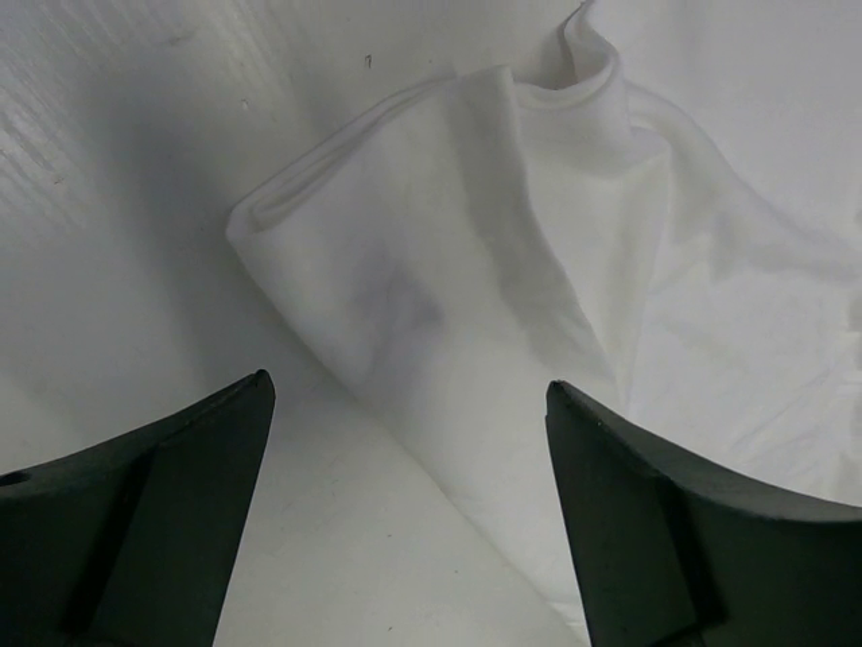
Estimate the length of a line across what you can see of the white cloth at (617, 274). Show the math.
Physical size ≈ 19.3 cm
Edge pixels: (419, 460), (730, 169)
Apparent size = √((730 − 419)² + (460 − 169)²) = 426 px
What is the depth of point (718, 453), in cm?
36.2
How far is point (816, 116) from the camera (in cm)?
24.8
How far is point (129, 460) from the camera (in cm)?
8.4
